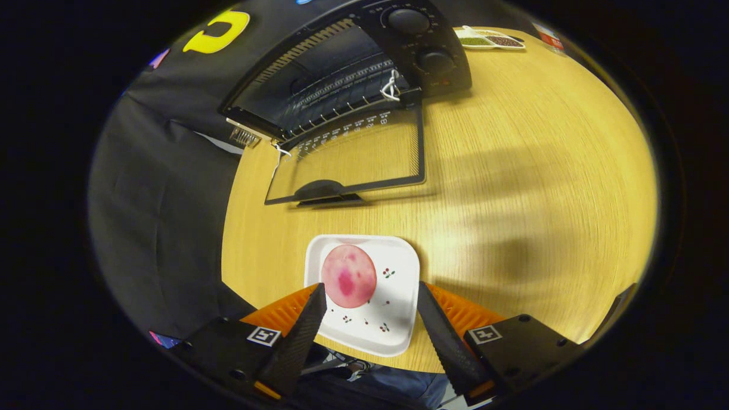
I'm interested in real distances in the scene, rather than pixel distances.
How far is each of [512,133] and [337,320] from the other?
0.327 metres

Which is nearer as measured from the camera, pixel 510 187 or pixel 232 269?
pixel 510 187

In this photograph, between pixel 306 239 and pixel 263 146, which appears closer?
pixel 306 239

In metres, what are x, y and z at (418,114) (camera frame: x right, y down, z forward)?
(0.056, -0.111, 0.177)

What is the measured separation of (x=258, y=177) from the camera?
0.429m

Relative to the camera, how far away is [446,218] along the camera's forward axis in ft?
0.562

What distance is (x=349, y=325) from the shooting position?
18.3 centimetres

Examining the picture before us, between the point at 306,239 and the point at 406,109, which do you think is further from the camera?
the point at 306,239

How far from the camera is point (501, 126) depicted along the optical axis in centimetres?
15.9

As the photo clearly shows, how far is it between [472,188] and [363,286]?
160 mm

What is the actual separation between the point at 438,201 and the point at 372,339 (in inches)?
7.43

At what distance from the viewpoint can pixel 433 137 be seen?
0.673 ft

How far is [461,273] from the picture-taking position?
146 mm

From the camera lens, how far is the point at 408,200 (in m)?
0.199

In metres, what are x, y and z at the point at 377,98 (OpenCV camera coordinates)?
(0.013, -0.142, 0.190)

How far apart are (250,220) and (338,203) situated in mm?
285

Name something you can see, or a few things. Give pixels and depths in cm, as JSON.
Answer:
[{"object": "white plate", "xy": [399, 288], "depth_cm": 17.1}]

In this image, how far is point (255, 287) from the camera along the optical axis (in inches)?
12.28
